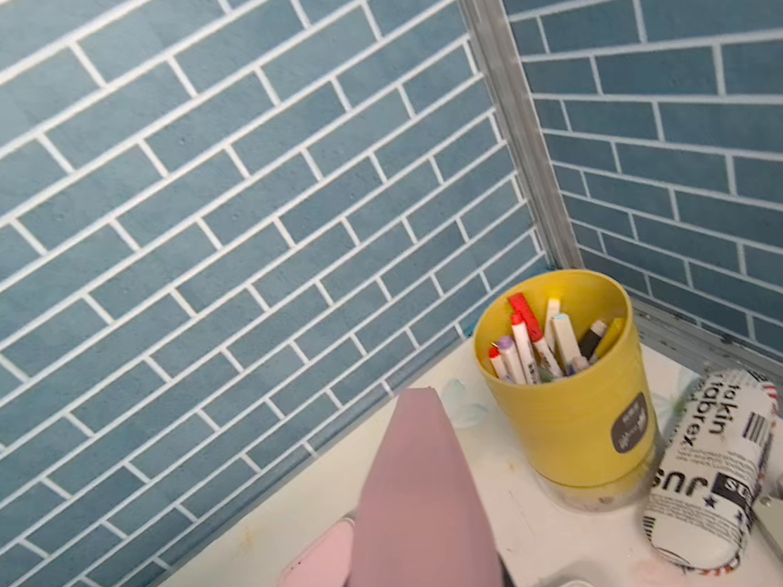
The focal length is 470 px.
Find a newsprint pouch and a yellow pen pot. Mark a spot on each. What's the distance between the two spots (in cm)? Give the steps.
Newsprint pouch: at (709, 467), depth ≈ 34.4 cm
Yellow pen pot: at (568, 415), depth ≈ 32.1 cm
Gap across the image ≈ 11.7 cm
Depth gap = 34.4 − 32.1 = 2.3 cm
Total distance = √(gap across the image² + depth gap²) = √(11.7² + 2.3²) = 11.9 cm
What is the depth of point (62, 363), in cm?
48.8
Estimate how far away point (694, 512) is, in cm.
33.1
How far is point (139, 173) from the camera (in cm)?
45.6
